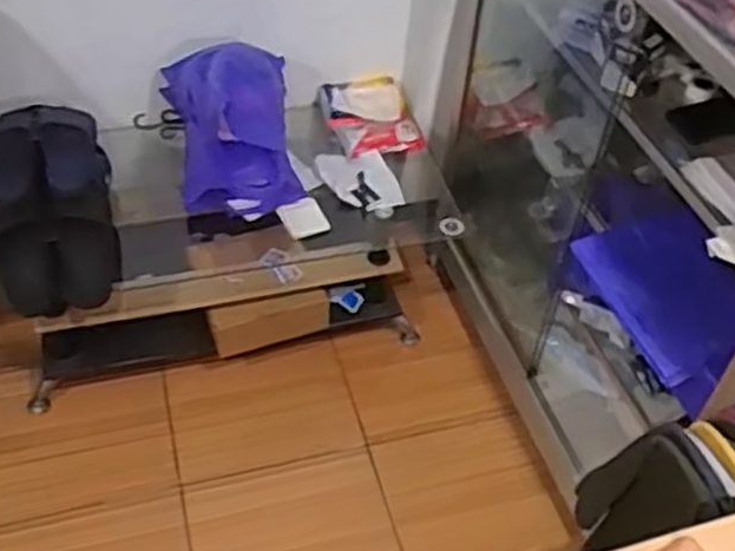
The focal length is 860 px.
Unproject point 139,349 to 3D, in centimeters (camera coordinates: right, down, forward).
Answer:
(-47.8, 15.6, 181.5)

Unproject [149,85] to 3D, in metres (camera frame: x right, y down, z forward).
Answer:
(-0.462, -0.402, 1.837)

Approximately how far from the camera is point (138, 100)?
186.3 centimetres

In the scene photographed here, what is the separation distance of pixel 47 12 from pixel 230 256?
62.0 centimetres

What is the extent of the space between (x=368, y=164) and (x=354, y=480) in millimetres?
658

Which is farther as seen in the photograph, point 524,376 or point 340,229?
point 340,229

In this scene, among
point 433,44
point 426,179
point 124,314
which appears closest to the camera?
point 124,314

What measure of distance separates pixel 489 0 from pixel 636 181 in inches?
18.72

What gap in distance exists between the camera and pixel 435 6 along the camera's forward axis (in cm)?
186.0

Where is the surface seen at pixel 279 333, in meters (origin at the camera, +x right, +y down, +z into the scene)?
(-0.188, 0.123, 1.830)

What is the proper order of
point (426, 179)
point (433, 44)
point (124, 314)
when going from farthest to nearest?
point (426, 179)
point (433, 44)
point (124, 314)

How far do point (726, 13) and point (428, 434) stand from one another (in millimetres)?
1110

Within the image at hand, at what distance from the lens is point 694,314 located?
1.289m

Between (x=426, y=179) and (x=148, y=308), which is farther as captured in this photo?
(x=426, y=179)

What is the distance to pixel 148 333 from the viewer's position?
70.53 inches

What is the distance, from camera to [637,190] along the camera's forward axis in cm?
154.2

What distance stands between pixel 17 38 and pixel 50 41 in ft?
0.195

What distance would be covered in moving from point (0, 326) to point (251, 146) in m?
0.692

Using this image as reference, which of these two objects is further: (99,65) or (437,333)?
(437,333)

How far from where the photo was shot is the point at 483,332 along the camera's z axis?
200.5cm

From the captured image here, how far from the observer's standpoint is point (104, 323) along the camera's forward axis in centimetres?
174.1

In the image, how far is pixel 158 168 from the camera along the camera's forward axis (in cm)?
199.9

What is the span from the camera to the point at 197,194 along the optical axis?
1.747m
